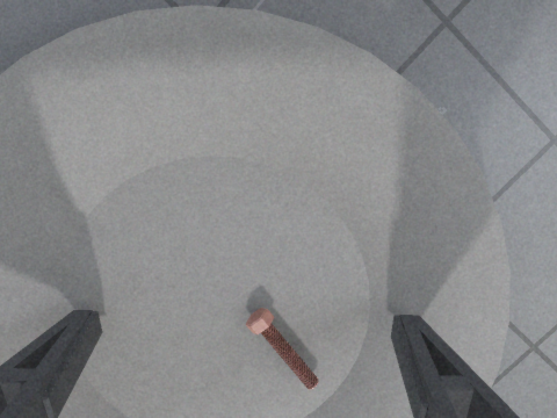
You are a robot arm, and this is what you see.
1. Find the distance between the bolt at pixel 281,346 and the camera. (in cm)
Approx. 11.8 cm
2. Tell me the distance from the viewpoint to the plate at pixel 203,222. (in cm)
Approx. 11.4 cm
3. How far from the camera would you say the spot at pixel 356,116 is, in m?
Approx. 0.102 m
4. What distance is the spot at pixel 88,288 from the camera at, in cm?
Approx. 11.7 cm
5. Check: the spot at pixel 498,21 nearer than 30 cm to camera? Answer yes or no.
Yes
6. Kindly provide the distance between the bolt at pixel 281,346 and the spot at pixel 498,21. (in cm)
Approx. 9.6 cm
